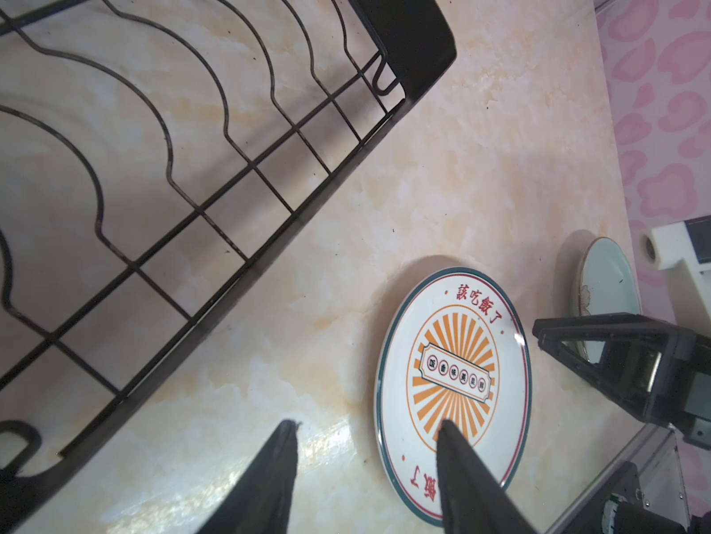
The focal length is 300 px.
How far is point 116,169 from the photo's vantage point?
0.145 m

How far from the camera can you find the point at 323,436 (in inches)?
7.48

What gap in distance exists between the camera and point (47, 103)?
13.5 centimetres

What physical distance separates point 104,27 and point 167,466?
20.1 cm

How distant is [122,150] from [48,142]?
2.6 centimetres

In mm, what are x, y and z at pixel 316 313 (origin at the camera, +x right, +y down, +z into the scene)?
(-25, 28, 196)

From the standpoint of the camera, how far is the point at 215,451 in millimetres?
159

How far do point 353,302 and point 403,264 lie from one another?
0.055 meters

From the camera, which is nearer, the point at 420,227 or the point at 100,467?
the point at 100,467

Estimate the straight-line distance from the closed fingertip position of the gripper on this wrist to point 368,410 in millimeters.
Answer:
123

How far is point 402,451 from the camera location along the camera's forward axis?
21.1 centimetres

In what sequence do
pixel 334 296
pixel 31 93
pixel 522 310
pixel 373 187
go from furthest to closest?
pixel 522 310
pixel 373 187
pixel 334 296
pixel 31 93

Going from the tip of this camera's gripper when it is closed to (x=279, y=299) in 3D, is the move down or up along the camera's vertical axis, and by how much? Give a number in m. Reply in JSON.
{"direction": "up", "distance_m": 0.032}

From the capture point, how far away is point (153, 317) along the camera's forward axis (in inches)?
5.93

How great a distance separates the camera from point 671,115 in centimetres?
50.5

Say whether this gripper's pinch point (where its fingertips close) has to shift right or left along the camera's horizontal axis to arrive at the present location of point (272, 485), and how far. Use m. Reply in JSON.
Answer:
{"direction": "left", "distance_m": 0.022}

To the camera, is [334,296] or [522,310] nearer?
[334,296]

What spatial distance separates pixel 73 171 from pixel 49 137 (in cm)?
1.5

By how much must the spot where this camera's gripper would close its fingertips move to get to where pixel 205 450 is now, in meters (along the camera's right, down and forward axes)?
(-0.079, 0.038, 0.063)

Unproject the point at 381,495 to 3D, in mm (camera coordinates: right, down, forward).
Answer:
(18, 148, 207)

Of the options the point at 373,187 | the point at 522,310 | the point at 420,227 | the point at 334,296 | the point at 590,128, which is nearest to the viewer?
the point at 334,296

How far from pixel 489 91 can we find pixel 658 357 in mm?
282

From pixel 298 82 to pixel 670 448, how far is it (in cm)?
76.9

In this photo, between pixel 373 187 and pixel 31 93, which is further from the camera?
pixel 373 187

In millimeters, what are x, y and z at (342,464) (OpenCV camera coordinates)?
(-8, 120, 195)

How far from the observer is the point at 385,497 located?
0.208m

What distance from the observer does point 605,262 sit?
406mm
